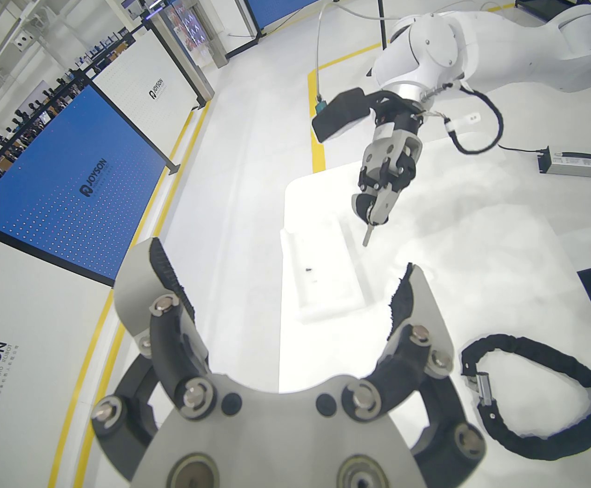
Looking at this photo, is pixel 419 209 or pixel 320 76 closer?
pixel 419 209

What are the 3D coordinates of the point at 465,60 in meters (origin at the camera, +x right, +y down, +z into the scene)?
(0.236, -0.254, 0.299)

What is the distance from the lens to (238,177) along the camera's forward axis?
2022 millimetres

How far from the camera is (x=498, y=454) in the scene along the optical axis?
1.014ft

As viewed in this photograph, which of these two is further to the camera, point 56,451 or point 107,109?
point 107,109

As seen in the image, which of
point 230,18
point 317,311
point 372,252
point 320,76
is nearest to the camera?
point 317,311

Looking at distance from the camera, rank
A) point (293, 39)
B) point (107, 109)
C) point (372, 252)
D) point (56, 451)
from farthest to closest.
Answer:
point (293, 39)
point (107, 109)
point (56, 451)
point (372, 252)

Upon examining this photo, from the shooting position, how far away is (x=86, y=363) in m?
1.524

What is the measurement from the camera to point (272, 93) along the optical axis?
8.674ft

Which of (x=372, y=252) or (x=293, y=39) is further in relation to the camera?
(x=293, y=39)

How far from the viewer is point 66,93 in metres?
1.553

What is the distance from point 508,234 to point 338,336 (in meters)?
0.416

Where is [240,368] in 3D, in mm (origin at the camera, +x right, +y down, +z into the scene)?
(-288, 655, 1135)

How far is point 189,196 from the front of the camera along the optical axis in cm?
216.7

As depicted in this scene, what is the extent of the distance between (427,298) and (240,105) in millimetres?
3359

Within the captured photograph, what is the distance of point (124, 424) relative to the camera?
0.057 m

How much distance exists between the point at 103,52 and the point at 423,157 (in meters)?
3.012

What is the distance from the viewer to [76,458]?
45.37 inches

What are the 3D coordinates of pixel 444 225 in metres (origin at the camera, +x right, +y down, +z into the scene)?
(0.344, -0.043, 0.525)

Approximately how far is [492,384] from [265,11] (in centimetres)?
560.1

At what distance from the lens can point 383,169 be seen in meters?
0.286

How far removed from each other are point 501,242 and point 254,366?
111.3 cm

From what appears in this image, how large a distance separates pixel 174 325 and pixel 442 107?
2.143 metres
